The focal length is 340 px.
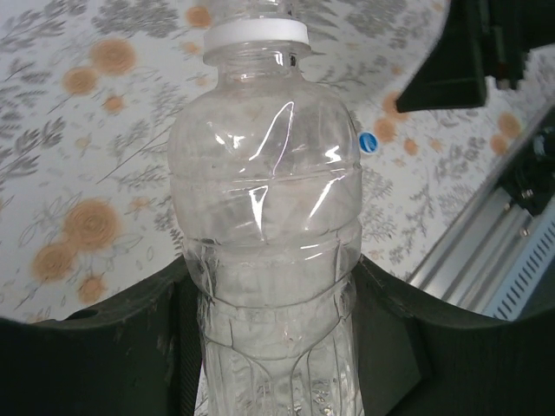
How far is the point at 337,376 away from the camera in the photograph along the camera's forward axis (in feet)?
0.330

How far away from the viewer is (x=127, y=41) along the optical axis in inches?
13.67

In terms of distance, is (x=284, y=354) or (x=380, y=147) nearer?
(x=284, y=354)

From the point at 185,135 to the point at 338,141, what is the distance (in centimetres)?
4.4

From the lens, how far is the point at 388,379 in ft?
0.255

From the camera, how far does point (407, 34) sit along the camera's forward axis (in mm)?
457

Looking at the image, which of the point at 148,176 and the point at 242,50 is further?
the point at 148,176

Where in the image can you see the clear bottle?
[264, 173]

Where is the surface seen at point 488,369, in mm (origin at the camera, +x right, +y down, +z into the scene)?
(29, 22, 45)

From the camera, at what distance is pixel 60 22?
1.092 ft

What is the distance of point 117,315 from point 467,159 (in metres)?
0.468

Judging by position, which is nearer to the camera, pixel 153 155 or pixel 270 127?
pixel 270 127

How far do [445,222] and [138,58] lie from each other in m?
0.387

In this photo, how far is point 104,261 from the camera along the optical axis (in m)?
0.295

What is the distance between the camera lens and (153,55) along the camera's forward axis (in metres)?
0.351

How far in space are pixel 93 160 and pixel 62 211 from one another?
5.3cm

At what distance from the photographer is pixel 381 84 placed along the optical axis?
16.71 inches

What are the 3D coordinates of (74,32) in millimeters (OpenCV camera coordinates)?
(-199, -175, 334)
